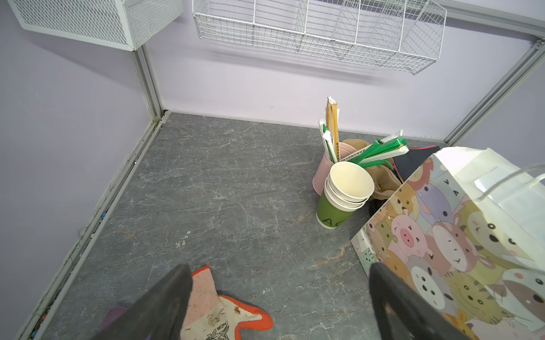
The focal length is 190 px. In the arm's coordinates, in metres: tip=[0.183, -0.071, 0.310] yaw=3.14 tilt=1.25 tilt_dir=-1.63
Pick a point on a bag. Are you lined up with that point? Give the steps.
Bag: pixel (455, 233)
Going straight down, the gripper lands at: (242, 338)
Offset right in the image ≈ 0.228 m
Offset up in the image ≈ 0.074 m
Image right, in the arm's axes = (cos(yaw), sin(yaw)) = (cos(3.14), sin(3.14)) = (-1.000, 0.002)
Image up, in the arm's axes = (-sin(yaw), cos(yaw)) = (-0.002, -1.000)
Move = offset right · image right + offset up · image up = 0.228 · (-1.000, 0.002) + 0.074 · (-0.002, -1.000) = (-0.228, -0.074) m
New position = tip + move = (0.183, -0.071) + (-0.228, -0.074) = (-0.045, -0.145) m
Length of the move = √((-0.228)² + (-0.074)²) = 0.240 m
Lined up (within 0.02 m)? 0.240 ≥ 0.02, so no
